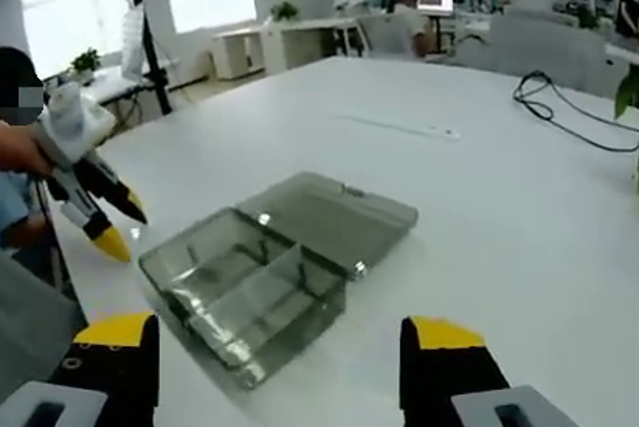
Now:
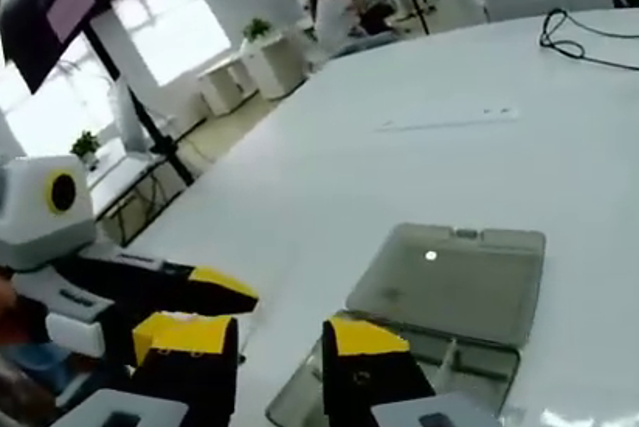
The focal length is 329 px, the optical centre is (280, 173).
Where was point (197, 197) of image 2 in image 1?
[166, 124]
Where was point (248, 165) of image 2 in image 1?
[219, 112]
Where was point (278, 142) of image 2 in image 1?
[252, 102]
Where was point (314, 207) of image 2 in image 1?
[253, 152]
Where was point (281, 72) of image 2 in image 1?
[292, 59]
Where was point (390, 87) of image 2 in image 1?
[365, 89]
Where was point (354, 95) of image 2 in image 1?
[333, 86]
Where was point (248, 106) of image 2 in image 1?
[251, 80]
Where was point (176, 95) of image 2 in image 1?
[187, 45]
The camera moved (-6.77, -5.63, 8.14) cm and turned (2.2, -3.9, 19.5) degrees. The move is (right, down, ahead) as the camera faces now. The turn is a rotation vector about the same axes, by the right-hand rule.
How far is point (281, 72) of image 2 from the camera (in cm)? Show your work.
Match in image 1: (292, 59)
Lens distortion: small
With the camera's turn undone = (292, 59) rotated by (-2.2, 3.9, -19.5) degrees = (278, 71)
Disparity in x = 278 − 281 = -3 px, too small to triangulate
Depth ≈ 395.2 cm
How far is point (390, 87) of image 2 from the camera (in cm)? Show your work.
Match in image 1: (365, 89)
Lens distortion: too large to triangulate
Depth ≈ 75.0 cm
